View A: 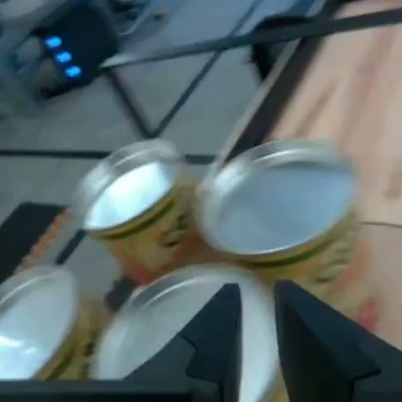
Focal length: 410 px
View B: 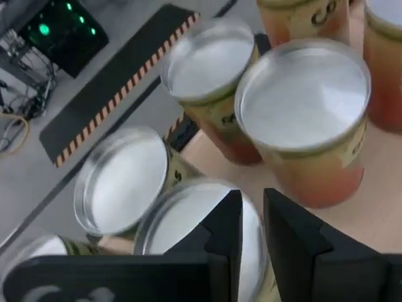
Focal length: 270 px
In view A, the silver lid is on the right.
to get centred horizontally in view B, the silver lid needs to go right.
